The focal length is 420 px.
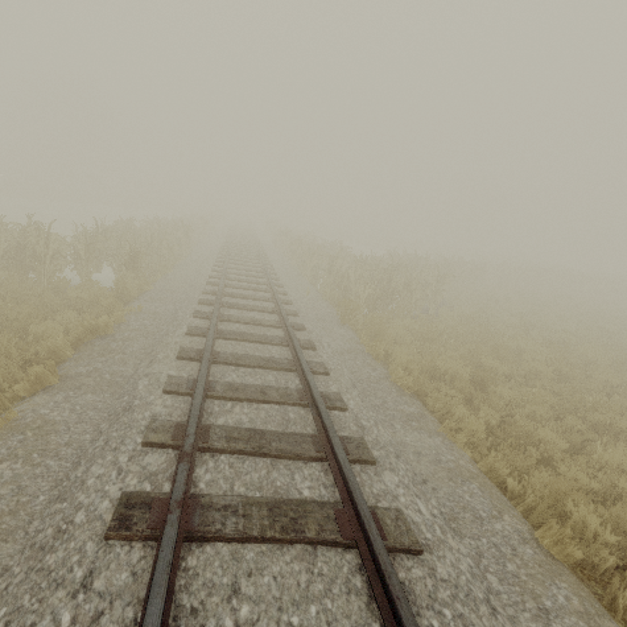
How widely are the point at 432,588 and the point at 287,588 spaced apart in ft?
3.64

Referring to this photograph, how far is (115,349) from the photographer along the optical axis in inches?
271

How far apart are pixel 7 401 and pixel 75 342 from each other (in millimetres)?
2259

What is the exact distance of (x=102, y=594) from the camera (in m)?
2.65

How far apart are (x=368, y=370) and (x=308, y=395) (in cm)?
246

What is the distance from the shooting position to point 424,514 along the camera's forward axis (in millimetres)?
4142

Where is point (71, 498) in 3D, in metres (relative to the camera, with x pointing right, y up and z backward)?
(-2.05, -1.56, -3.46)

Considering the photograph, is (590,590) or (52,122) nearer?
(590,590)

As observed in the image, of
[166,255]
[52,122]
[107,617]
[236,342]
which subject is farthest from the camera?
[52,122]

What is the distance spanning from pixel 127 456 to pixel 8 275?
850 cm

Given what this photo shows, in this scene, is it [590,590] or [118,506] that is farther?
[590,590]

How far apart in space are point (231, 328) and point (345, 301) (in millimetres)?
3603

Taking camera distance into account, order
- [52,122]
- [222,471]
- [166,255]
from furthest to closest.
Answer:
[52,122] → [166,255] → [222,471]

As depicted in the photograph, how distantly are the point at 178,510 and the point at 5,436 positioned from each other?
97.3 inches

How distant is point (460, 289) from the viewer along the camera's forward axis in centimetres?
2300

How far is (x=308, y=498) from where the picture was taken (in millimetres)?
3976

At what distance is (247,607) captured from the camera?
2.79 meters

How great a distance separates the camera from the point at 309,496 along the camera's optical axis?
3.99 meters

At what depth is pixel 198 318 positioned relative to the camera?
888 centimetres

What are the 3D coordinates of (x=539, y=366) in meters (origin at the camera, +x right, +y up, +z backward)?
(5.15, -1.21, -10.18)

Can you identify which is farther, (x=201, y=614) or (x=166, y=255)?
(x=166, y=255)
